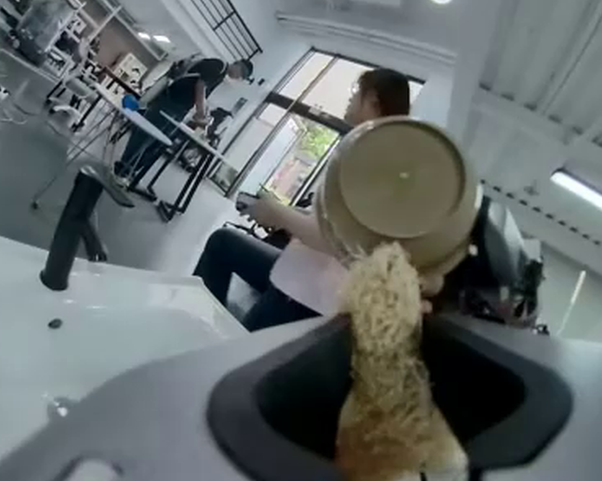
pixel (186, 258) range from camera: 1.93 m
pixel (558, 268) range from camera: 2.50 m
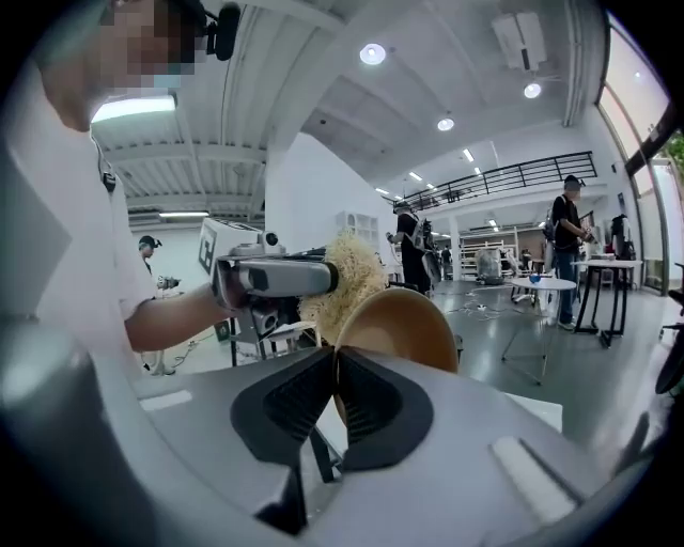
the scrubber at pixel (345, 278) range from camera: 0.12 m
pixel (210, 150) range from camera: 1.54 m
